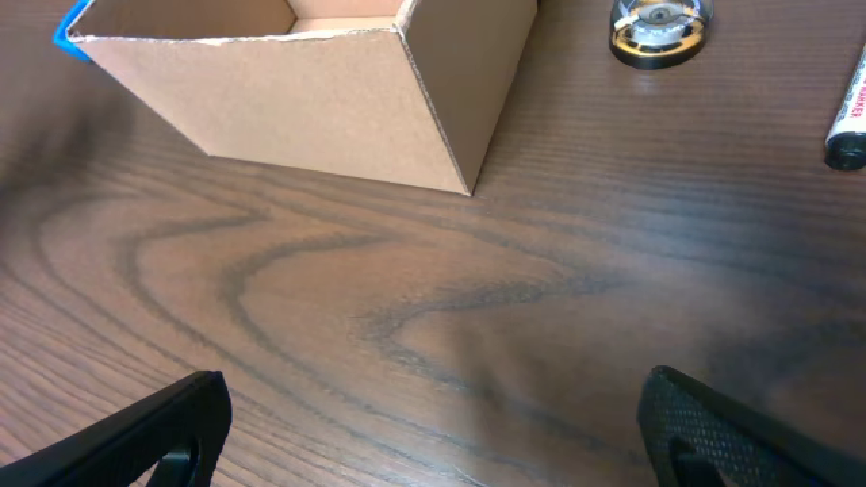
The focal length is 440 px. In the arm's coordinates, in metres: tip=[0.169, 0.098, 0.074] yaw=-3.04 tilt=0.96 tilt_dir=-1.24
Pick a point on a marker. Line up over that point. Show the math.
Marker: at (846, 140)
Where the gripper would land: (499, 435)
Offset right in the picture: about 0.142 m
Offset up in the picture: about 0.099 m
Picture right, in the arm's axes = (cos(yaw), sin(yaw)) = (cos(-3.04), sin(-3.04)) = (-0.995, -0.101)
Picture up, in the arm's axes = (-sin(yaw), cos(yaw)) = (0.101, -0.995)
Move = offset right * picture right + offset up * picture up = 0.142 * (-0.995, -0.101) + 0.099 * (0.101, -0.995) = (-0.131, -0.113) m
Target = tip + move = (0.169, 0.098) + (-0.131, -0.113) = (0.038, -0.015) m
Length of the move = sqrt((-0.131)^2 + (-0.113)^2) = 0.173 m
Lined up already (within 0.02 m)? 0.173 >= 0.02, so no
